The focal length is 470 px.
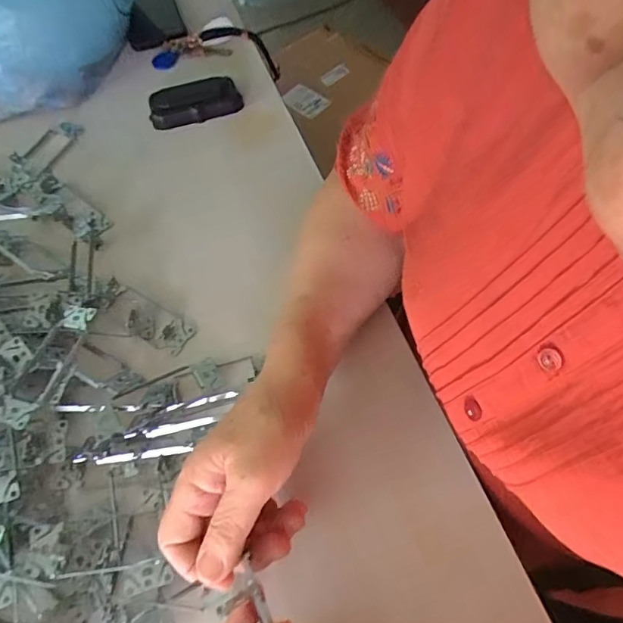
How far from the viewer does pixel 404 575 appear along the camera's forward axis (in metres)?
0.332

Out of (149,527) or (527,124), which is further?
(149,527)

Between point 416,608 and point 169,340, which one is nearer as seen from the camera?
point 416,608

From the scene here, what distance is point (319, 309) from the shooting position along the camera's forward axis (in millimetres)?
354

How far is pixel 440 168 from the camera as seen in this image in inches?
11.42

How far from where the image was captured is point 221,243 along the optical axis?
0.677 metres

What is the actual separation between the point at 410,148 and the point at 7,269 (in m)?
0.395

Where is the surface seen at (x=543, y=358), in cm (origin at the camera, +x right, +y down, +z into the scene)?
(12.5, 2.5, 25.3)

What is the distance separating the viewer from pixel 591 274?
22.5 cm

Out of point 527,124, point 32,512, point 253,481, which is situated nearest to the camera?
point 527,124

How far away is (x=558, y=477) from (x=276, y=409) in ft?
0.529

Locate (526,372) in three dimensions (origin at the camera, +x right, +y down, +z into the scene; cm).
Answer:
(12.0, 3.4, 26.1)

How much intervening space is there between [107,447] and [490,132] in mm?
347

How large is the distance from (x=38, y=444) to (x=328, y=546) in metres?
0.233

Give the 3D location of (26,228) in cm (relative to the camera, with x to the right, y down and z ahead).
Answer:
(-29.3, -8.5, 48.4)

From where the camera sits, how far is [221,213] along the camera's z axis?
636mm

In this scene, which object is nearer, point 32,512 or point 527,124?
point 527,124

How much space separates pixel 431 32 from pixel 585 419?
230mm

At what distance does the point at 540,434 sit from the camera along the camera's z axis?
0.254 metres

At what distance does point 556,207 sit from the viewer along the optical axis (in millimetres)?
224

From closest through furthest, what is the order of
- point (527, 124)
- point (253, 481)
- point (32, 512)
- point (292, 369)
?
point (527, 124)
point (253, 481)
point (292, 369)
point (32, 512)

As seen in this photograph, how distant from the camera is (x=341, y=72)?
115.9 cm

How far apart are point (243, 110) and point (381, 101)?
0.287 m
